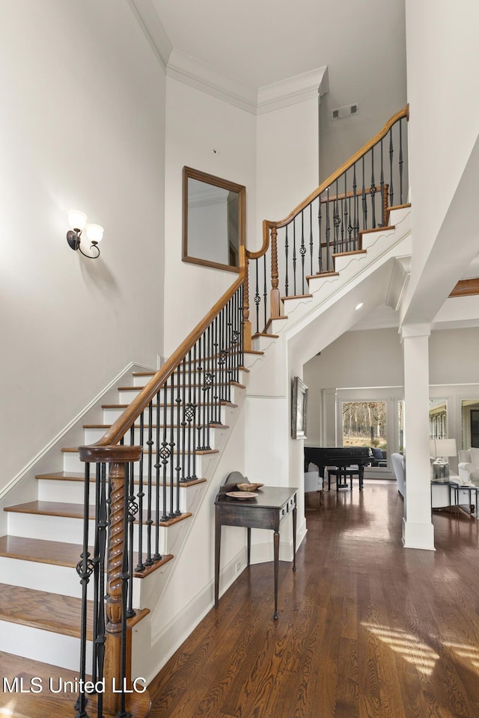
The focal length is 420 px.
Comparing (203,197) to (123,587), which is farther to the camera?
(203,197)

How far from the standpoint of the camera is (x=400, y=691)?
7.11ft

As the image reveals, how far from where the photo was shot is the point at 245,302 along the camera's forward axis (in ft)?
14.3

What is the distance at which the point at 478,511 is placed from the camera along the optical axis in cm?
621

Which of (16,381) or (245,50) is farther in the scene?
(245,50)

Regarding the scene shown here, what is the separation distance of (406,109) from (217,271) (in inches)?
108

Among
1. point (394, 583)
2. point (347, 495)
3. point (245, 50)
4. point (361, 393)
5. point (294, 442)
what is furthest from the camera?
point (361, 393)

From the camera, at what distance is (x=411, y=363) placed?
480 centimetres

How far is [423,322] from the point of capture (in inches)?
186

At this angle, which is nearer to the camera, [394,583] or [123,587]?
[123,587]

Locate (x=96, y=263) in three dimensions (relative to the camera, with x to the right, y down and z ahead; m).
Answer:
(-1.31, -0.88, 3.91)

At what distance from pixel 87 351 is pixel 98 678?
2536 mm

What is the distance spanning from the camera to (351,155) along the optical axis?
7465mm

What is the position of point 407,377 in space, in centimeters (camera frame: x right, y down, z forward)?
(189, 21, 479)

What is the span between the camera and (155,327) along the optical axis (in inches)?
195

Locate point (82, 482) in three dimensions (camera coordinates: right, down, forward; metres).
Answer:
(-1.07, 0.85, 2.90)

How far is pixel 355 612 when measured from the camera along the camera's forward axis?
300 centimetres

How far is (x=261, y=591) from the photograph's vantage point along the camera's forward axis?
339cm

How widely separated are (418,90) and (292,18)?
350cm

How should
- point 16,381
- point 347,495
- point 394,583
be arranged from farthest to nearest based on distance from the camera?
point 347,495, point 394,583, point 16,381

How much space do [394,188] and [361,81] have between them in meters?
2.11

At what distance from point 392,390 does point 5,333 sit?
830 centimetres

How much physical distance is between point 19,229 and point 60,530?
82.0 inches
